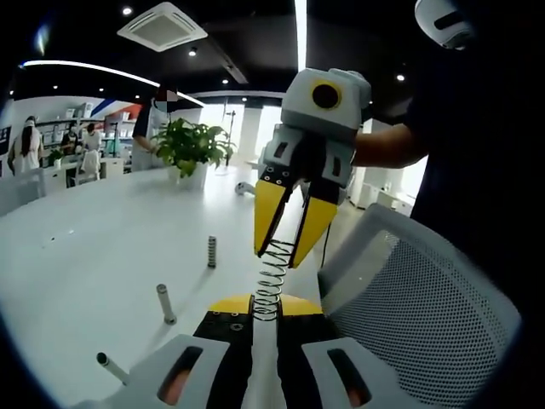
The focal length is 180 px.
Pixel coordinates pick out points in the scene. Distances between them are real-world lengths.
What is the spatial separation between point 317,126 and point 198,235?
0.340 meters

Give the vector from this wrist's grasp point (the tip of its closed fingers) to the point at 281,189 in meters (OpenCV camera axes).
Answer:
(0.004, -0.073, 0.003)

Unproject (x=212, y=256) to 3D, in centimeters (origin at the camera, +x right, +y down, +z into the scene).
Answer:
(-9.5, 7.5, 28.4)

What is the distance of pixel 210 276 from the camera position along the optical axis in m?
0.266

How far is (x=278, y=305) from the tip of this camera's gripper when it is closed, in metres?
0.022

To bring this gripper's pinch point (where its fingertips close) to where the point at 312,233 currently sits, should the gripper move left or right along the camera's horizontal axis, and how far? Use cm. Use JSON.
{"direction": "right", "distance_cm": 2.2}

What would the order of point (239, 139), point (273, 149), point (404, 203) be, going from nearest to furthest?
1. point (273, 149)
2. point (404, 203)
3. point (239, 139)

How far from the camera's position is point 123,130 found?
3.055 metres

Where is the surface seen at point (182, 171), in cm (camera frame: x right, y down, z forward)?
(-37.0, -17.1, 69.1)

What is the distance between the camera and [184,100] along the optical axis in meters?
4.693

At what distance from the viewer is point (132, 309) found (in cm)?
15.6

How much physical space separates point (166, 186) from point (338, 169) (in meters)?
0.862

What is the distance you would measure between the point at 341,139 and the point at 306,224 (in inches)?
4.04

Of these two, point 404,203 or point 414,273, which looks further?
point 404,203

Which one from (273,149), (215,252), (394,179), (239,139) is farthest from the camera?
(239,139)

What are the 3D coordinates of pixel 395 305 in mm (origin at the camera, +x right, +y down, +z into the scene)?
(149, 111, 153)

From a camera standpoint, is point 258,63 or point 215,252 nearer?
point 215,252

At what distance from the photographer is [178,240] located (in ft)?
1.141

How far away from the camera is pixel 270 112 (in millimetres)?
4705

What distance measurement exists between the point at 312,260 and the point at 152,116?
1475 mm

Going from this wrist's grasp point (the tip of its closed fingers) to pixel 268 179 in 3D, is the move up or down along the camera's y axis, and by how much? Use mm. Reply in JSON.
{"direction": "up", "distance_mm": 81}

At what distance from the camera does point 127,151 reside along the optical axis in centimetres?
301.7

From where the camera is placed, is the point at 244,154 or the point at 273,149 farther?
the point at 244,154

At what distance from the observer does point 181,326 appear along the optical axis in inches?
6.43

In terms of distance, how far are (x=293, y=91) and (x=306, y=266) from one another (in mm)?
299

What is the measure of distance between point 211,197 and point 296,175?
23.97 inches

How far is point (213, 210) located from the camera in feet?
1.841
